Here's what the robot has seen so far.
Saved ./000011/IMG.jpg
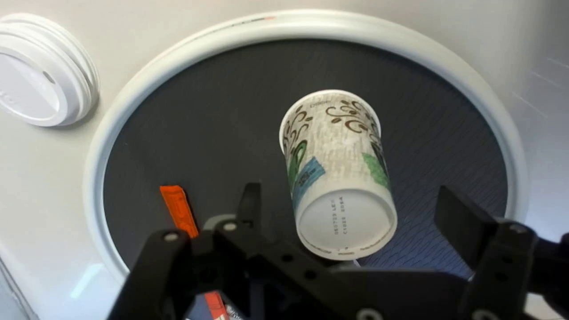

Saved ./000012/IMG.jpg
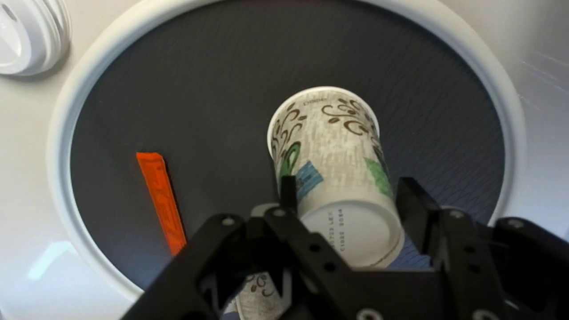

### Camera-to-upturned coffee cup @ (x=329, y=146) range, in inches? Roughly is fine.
around 7 in

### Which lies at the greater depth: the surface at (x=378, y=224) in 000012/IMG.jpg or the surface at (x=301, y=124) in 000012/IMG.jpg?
the surface at (x=301, y=124) in 000012/IMG.jpg

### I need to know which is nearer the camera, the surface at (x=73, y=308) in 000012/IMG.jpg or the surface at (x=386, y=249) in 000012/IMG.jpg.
the surface at (x=386, y=249) in 000012/IMG.jpg

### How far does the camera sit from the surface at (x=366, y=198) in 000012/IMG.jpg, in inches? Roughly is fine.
around 6 in

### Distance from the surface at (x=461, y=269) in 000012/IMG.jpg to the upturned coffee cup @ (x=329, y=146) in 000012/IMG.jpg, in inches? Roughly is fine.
around 4 in

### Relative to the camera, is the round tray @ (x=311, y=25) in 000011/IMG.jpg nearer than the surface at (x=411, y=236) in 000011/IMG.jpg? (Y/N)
Y

